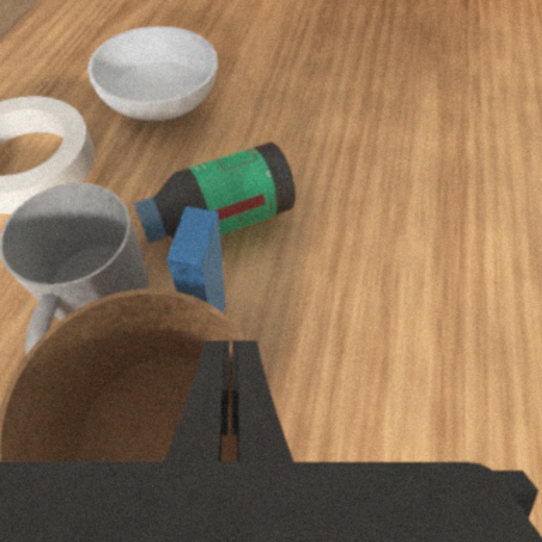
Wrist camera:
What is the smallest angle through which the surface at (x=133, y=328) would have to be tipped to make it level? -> approx. 89°
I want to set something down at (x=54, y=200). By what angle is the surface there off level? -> approx. 89°
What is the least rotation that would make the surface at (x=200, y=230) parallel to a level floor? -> approx. 0°
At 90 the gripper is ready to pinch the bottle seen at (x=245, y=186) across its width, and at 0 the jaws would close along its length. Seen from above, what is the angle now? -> approx. 24°
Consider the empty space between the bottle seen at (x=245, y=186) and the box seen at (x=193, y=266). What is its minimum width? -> approx. 37 millimeters
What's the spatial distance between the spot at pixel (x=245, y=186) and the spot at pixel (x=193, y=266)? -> approx. 111 millimeters
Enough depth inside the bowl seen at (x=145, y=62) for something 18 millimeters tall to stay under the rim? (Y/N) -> Y
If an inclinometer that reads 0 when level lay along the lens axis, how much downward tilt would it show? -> approx. 59°
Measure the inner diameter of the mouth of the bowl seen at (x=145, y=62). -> approx. 108 millimeters
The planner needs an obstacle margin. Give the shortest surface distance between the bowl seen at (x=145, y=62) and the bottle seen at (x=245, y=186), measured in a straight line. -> approx. 78 millimeters
